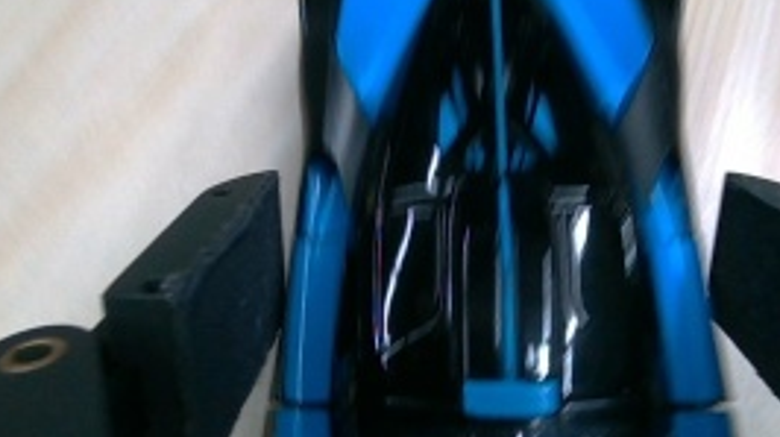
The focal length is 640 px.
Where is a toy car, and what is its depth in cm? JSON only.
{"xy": [499, 391], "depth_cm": 7.1}
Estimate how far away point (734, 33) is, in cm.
14.3
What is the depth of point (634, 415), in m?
0.075
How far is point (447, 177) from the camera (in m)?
0.083
